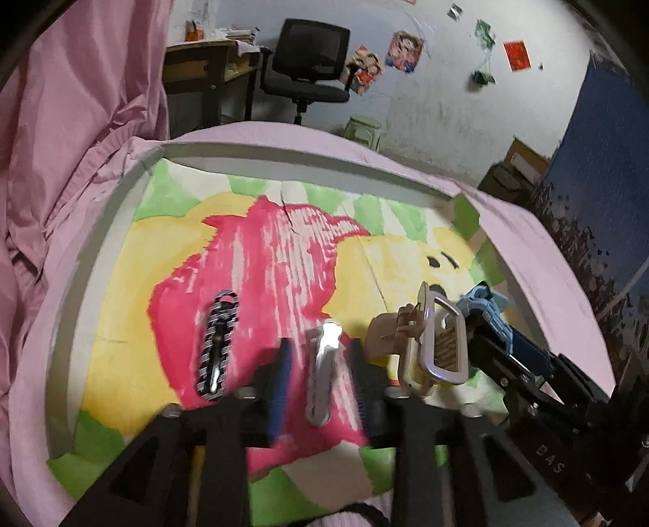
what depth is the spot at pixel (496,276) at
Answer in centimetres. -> 22.6
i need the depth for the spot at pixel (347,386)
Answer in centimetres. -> 12.6
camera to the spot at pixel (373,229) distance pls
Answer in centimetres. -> 22.2
